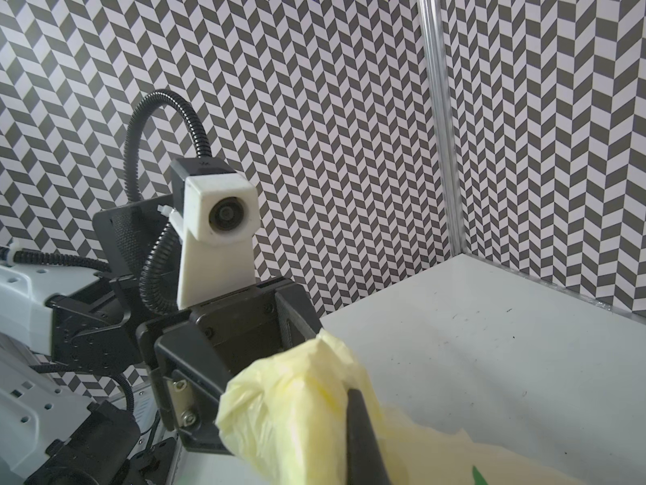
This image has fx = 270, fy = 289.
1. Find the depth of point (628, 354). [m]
0.331 m
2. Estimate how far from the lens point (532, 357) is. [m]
0.377 m
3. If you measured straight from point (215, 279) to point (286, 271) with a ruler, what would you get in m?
0.519 m
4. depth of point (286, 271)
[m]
0.685 m
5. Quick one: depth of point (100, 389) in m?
0.636 m
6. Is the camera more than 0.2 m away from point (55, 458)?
yep
